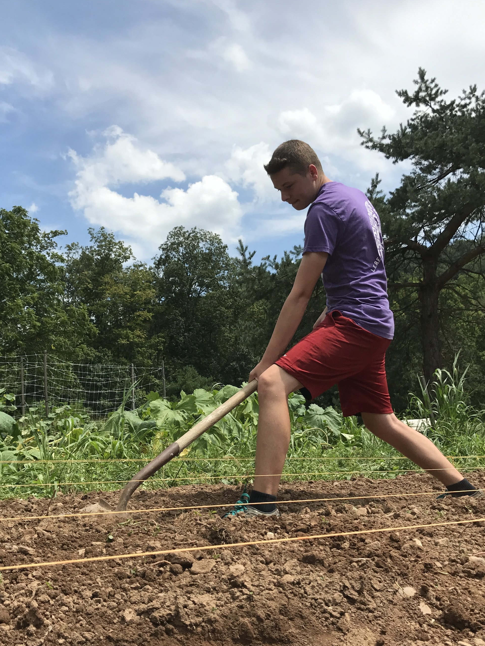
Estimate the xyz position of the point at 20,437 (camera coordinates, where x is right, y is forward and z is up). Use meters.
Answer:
(-1.79, 4.64, -0.92)

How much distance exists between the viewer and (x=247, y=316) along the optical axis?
36.2 meters

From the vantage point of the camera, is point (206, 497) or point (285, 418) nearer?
point (285, 418)

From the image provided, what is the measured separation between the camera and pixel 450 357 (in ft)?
57.7

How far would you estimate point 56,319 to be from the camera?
2664 cm

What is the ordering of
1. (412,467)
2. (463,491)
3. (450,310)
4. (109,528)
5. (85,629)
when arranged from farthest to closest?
(450,310) > (412,467) > (463,491) > (109,528) > (85,629)

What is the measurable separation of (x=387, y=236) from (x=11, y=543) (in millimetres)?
12607

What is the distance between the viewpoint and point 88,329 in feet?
94.1

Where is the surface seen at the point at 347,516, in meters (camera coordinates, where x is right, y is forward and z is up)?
(0.45, 2.48, -0.83)

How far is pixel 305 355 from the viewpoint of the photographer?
2.49m

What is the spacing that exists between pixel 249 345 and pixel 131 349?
11.2 metres

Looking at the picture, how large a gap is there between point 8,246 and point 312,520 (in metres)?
25.4

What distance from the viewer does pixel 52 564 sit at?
1.71m

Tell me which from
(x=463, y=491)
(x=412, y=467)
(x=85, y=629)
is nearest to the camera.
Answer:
(x=85, y=629)

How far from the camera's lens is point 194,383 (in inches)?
1243

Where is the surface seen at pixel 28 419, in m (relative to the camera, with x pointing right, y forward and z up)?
(-1.85, 4.98, -0.84)

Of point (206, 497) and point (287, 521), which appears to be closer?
point (287, 521)

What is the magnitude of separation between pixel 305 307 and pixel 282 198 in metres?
0.64

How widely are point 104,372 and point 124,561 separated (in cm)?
2591

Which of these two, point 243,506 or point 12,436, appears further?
point 12,436

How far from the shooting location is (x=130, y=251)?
38030 mm

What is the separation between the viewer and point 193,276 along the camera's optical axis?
129 feet

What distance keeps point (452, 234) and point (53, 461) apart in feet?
43.5
